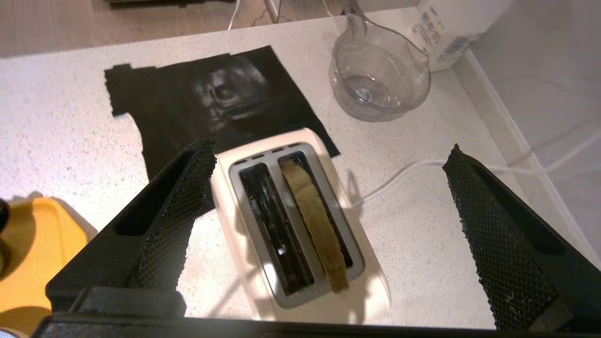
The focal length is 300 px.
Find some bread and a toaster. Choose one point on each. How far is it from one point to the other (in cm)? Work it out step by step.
Bread: pixel (313, 221), depth ≈ 23.7 cm
Toaster: pixel (301, 262), depth ≈ 25.7 cm
Offset across the image ≈ 4.0 cm
Depth offset = 25.7 - 23.7 = 2.0 cm
Straight-line distance = √(offset across the image² + depth offset²) = √(4.0² + 2.0²) = 4.5 cm
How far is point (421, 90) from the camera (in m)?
0.501
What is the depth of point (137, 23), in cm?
146.1
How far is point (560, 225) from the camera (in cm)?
52.8
